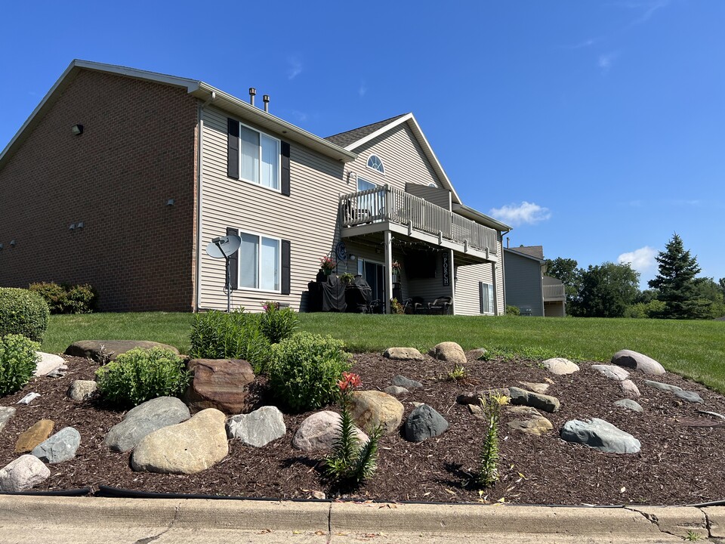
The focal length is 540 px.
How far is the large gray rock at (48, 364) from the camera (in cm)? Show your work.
Opposite edges: (36, 366), (66, 366)
True size ≈ 33.4 cm
Size in the image = 66 − 36 = 30 px
Depth = focal length × true size / size in the image = 540 × 33.4 / 30 = 601.2 cm
